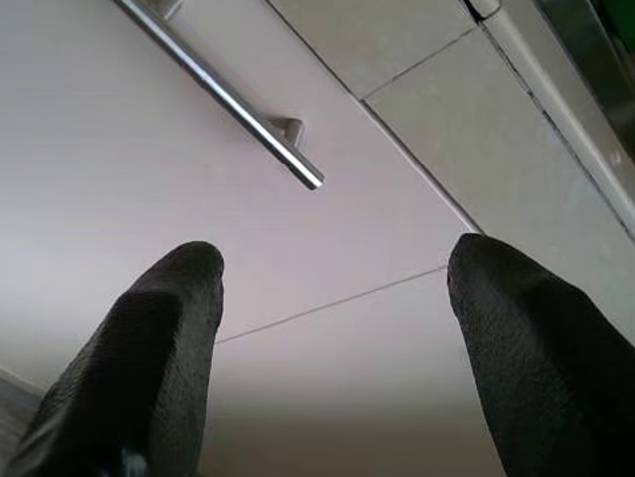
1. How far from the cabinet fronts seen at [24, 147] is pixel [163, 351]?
~36.5 centimeters
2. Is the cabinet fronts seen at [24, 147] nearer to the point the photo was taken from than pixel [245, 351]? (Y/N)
Y
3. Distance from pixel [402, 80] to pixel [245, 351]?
~33.8 centimeters
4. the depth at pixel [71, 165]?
~37.0 centimeters
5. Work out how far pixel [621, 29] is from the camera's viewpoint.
~67.8 centimeters
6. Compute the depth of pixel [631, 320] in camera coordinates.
~37.3 centimeters
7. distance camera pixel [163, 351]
~6.2 centimeters
